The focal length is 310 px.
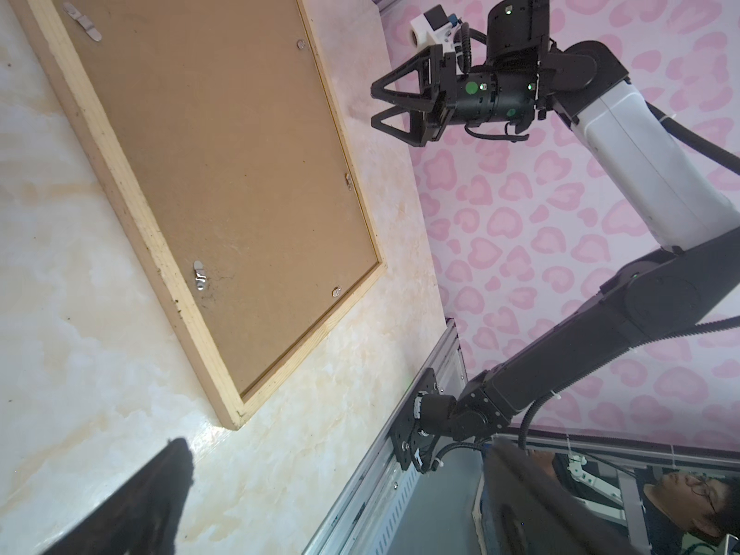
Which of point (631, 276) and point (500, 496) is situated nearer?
point (500, 496)

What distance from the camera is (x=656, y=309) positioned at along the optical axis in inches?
13.91

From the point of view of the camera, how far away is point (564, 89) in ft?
1.208

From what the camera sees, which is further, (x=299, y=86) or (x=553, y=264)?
(x=553, y=264)

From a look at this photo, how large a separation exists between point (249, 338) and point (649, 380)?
0.799 metres

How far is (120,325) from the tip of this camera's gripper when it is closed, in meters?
0.193

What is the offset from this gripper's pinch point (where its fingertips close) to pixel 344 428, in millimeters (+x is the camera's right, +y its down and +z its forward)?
(-24, 129, 302)

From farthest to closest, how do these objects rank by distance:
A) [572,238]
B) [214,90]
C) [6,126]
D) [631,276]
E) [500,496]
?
1. [572,238]
2. [631,276]
3. [214,90]
4. [6,126]
5. [500,496]

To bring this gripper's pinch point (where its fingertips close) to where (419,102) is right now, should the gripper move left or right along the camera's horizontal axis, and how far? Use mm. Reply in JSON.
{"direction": "right", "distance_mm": 68}

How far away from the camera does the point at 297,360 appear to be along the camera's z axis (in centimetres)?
32.9

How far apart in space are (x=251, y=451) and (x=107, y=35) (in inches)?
13.24

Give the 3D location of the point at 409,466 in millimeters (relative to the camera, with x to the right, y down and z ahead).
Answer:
(60, 291, 521)

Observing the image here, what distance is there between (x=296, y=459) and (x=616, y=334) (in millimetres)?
376

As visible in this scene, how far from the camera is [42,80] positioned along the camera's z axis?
6.93 inches

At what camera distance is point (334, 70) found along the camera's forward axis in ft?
1.601

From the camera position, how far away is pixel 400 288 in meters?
0.592

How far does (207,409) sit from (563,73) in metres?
0.479

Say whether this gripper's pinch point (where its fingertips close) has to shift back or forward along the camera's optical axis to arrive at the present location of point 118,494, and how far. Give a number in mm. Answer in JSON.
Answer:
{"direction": "back", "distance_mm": 29}

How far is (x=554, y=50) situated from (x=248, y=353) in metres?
0.474

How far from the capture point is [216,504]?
0.789ft

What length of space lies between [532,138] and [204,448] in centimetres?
75.8

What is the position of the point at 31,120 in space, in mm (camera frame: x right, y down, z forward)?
(-210, -91, 169)

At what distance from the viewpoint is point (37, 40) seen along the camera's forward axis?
0.174 metres

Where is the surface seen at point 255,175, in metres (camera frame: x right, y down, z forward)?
(-0.124, -0.102, 0.319)

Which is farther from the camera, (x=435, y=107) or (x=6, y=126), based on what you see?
(x=435, y=107)

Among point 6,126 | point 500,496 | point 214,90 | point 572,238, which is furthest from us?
point 572,238

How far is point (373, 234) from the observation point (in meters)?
0.513
